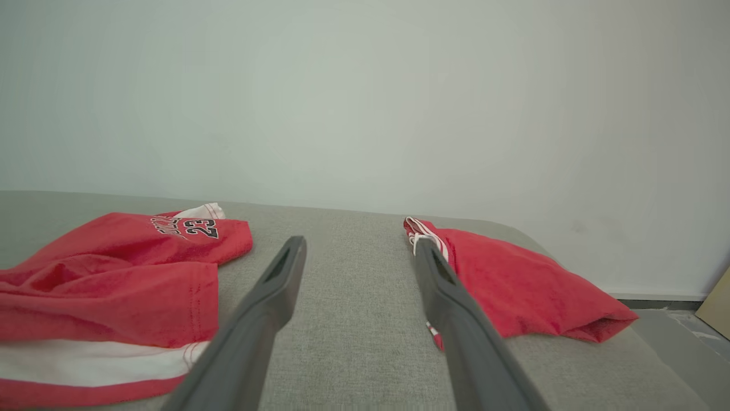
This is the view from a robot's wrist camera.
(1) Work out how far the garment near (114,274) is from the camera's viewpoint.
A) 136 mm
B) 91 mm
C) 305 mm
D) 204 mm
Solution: D)
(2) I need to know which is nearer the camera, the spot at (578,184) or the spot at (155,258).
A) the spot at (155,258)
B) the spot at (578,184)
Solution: A)
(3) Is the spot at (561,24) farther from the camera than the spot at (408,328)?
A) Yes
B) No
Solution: A)
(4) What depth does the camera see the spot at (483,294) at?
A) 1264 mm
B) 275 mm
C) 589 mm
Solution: B)
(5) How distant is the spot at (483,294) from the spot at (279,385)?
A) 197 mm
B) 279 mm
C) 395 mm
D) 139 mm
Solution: A)
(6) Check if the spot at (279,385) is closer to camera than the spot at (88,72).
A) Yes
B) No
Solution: A)
